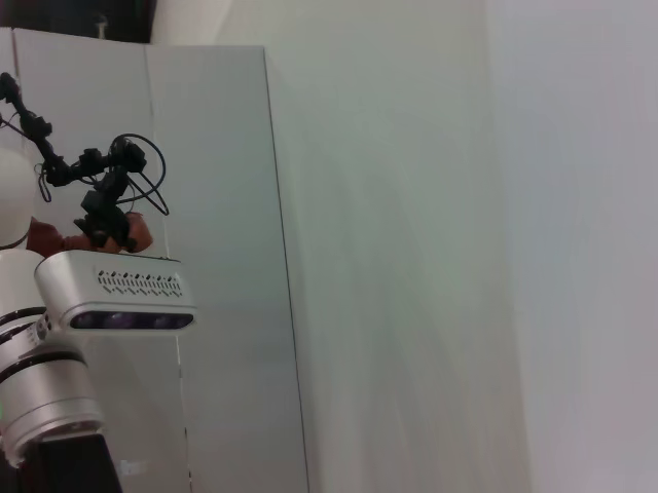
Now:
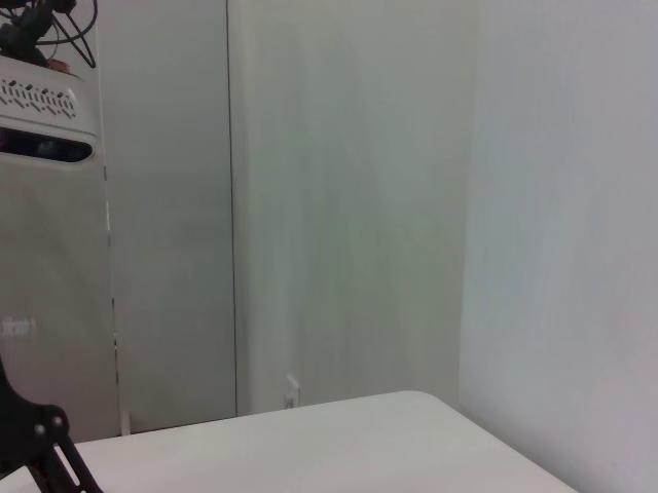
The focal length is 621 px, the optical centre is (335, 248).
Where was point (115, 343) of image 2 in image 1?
[190, 475]
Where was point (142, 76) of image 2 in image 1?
[207, 218]
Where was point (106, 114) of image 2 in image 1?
[176, 255]
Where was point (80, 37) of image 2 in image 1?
[154, 191]
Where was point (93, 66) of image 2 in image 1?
[166, 213]
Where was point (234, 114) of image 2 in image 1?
[291, 243]
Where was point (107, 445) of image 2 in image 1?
out of view
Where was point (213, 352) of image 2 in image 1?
[284, 478]
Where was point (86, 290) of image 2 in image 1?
[162, 422]
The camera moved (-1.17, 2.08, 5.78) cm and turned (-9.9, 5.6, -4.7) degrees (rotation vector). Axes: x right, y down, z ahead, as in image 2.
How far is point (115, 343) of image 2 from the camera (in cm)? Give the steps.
In image 1: (190, 475)
Lens distortion: small
With the camera's turn undone = (190, 475) rotated by (9.9, -5.6, 4.7) degrees = (119, 350)
Parallax in y = 350 − 343 = 7 px, too small to triangulate
Estimated depth ≈ 147.5 cm
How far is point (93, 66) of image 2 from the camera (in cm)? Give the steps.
In image 1: (166, 213)
Lens distortion: small
With the camera's turn undone = (166, 213) rotated by (9.9, -5.6, 4.7) degrees = (101, 83)
Parallax in y = 83 − 66 = 17 px
Pixels from centre = 83 − 248 = -165 px
Depth = (focal length × move down − pixels from centre × move ahead) ÷ parallax = (621 × 2.08 − (-165) × 5.78) ÷ 17 = (1291.68 − (-953.7)) ÷ 17 = 2245.38 ÷ 17 = 132.1 cm
